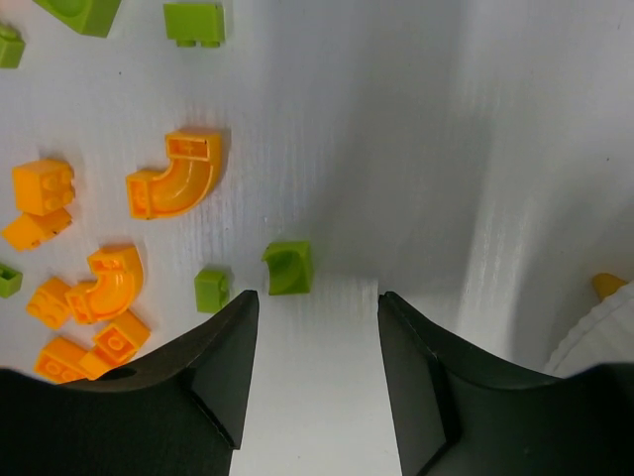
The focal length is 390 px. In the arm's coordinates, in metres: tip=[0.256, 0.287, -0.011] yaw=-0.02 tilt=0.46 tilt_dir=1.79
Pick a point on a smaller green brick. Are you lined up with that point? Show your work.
Smaller green brick: at (211, 288)
Going straight down, the gripper lands at: (318, 291)
Error right in the picture ≈ -0.042 m
Error up in the picture ≈ 0.002 m
Picture right, in the arm's axes = (cos(yaw), sin(yaw)) = (cos(-0.02), sin(-0.02)) = (1.000, -0.020)
Picture up, in the arm's axes = (-sin(yaw), cos(yaw)) = (0.020, 1.000)
Move = error right × picture right + error up × picture up = -0.042 × (1.000, -0.020) + 0.002 × (0.020, 1.000) = (-0.042, 0.003) m
Target = tip + move = (0.256, 0.287) + (-0.042, 0.003) = (0.214, 0.290) m
Length of the move = √((-0.042)² + 0.003²) = 0.042 m
Lined up (within 0.02 m)? 0.042 ≥ 0.02, so no
